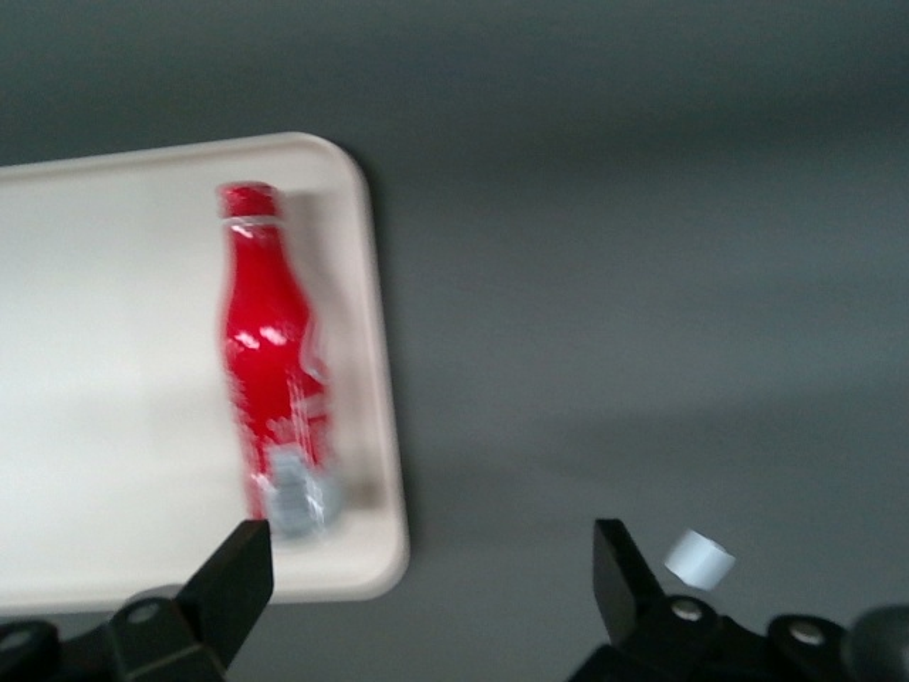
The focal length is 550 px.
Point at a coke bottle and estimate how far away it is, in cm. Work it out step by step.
Location: (273, 341)
Endpoints: (244, 181), (303, 535)
Apparent size = √((303 − 244)² + (535 − 181)²) = 359 px
True size ≈ 19.4 cm
Distance = focal length × true size ÷ apparent size = 550 × 19.4 ÷ 359 = 29.7 cm
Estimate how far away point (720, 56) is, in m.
0.289
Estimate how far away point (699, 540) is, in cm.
32.4
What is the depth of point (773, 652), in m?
0.089
